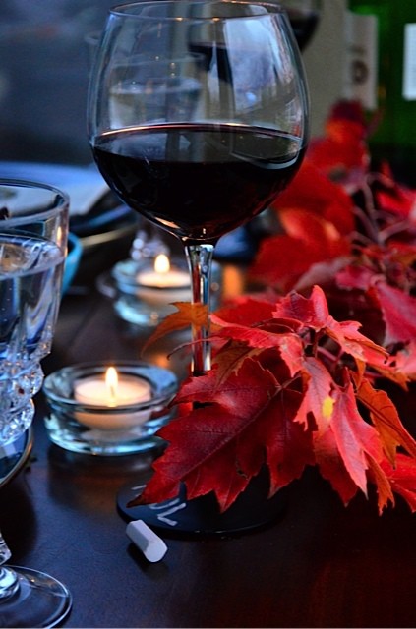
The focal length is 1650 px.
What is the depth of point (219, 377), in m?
0.71
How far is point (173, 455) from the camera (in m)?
0.71
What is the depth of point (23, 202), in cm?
74.4
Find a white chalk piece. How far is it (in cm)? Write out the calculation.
Position in the image: (147, 541)
Opposite edges: (129, 522), (162, 558)
Apparent size = sqrt((162 - 129)^2 + (558 - 522)^2) = 49 px
Actual size: about 2.2 cm
Depth = focal length * actual size / apparent size = 1650 * 2.2 / 49 = 74.1 cm
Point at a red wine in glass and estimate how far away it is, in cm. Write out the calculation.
Position in the image: (197, 173)
Opposite edges: (100, 169), (293, 175)
Apparent size = sqrt((293 - 100)^2 + (175 - 169)^2) = 193 px
Actual size: about 8.7 cm
Depth = focal length * actual size / apparent size = 1650 * 8.7 / 193 = 74.4 cm
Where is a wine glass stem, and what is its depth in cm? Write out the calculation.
Position in the image: (200, 297)
Opposite edges: (200, 244), (201, 374)
Apparent size = sqrt((201 - 200)^2 + (374 - 244)^2) = 130 px
Actual size: about 6.2 cm
Depth = focal length * actual size / apparent size = 1650 * 6.2 / 130 = 78.7 cm
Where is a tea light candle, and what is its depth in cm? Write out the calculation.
Position in the image: (111, 400)
Opposite edges: (76, 400), (150, 399)
Apparent size = sqrt((150 - 76)^2 + (400 - 399)^2) = 74 px
Actual size: about 3.9 cm
Depth = focal length * actual size / apparent size = 1650 * 3.9 / 74 = 87.0 cm
